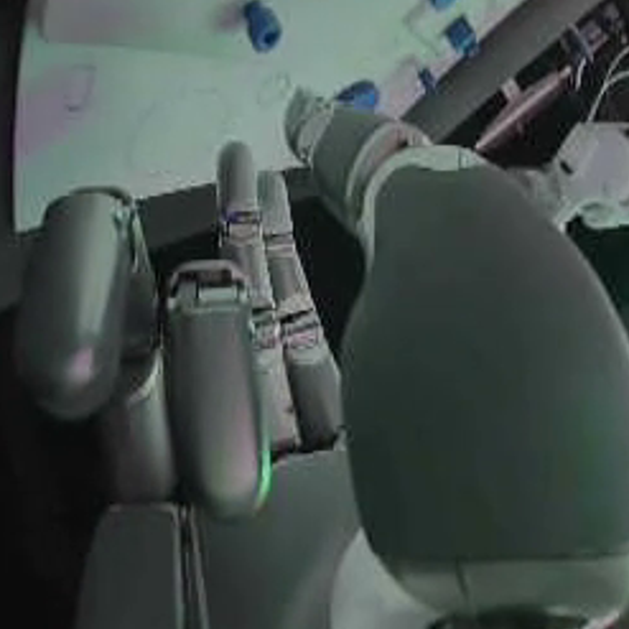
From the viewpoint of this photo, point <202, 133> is 19.6 cm away.
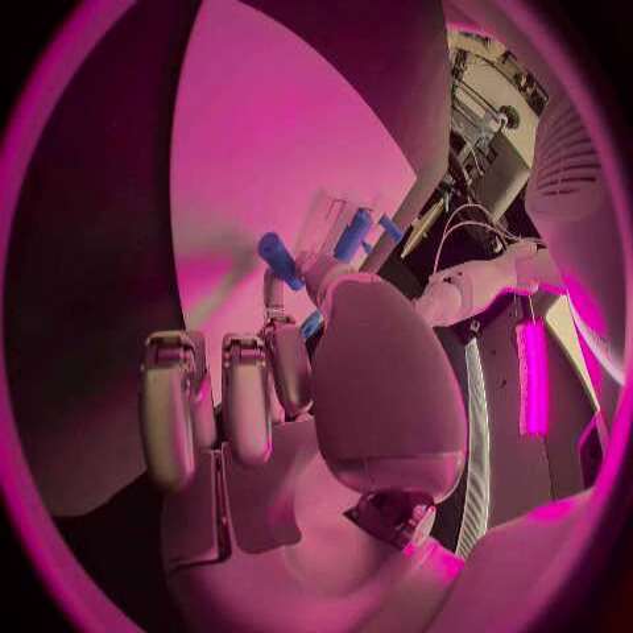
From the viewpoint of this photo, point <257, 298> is 17.1 cm away.
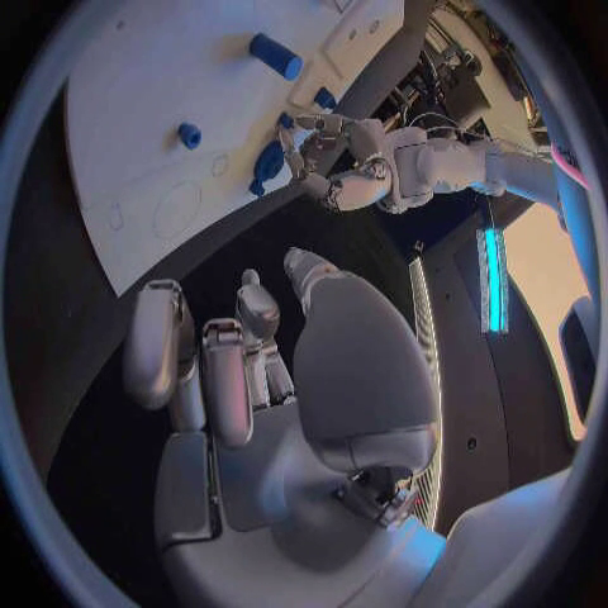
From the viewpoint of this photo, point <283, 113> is 16.8 cm away.
